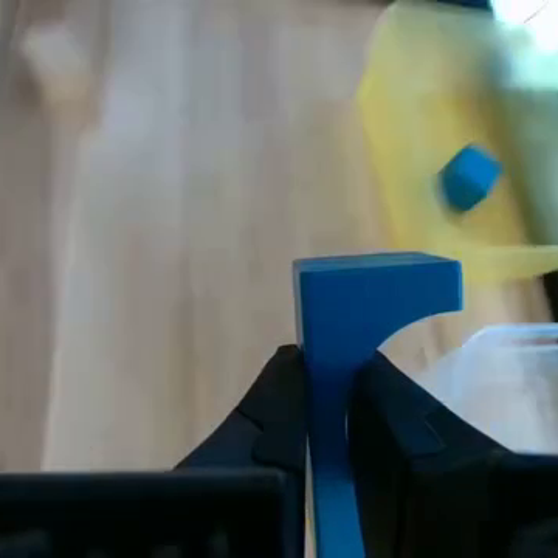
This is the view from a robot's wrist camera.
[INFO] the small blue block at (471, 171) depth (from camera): 348 millimetres
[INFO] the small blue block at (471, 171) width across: 41 millimetres
